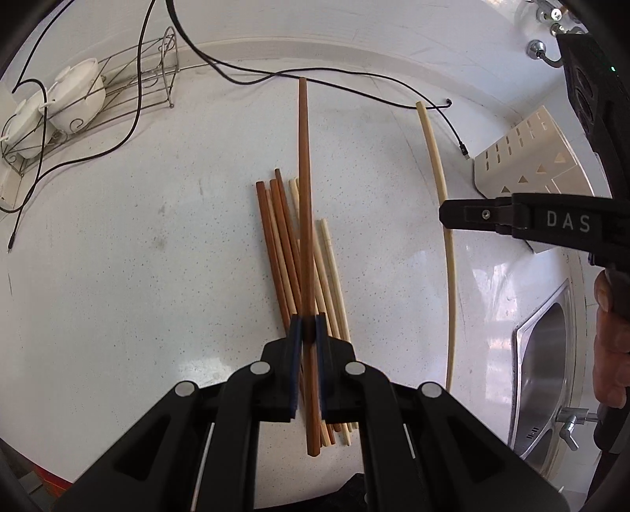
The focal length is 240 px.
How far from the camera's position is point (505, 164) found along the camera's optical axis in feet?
0.732

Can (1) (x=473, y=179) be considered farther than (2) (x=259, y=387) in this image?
Yes

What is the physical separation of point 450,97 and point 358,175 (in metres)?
0.358

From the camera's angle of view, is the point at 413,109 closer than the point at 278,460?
No

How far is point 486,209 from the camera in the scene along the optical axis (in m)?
0.105

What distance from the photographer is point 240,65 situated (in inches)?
9.84

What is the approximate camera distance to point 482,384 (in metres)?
0.228

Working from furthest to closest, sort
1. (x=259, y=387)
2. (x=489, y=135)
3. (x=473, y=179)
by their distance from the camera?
(x=489, y=135) → (x=473, y=179) → (x=259, y=387)

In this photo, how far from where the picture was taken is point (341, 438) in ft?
0.599

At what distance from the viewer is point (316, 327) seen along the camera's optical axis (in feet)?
0.362

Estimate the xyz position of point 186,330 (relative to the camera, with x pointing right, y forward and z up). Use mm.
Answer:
(-103, 176, -55)

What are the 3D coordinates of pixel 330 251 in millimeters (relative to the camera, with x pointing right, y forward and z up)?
(17, 214, 12)

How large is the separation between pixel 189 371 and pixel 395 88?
46.9 cm

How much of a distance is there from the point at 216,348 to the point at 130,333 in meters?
0.083

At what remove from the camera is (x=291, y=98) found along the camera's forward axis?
251mm

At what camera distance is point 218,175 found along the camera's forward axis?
0.210m

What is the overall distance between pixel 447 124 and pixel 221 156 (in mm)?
362

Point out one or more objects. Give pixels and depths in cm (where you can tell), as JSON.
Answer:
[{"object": "cream slotted utensil holder", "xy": [527, 162]}, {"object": "steel sink", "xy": [547, 363]}, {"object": "dark brown chopstick", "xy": [304, 197], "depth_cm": 12.5}, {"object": "wire rack", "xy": [130, 94]}]
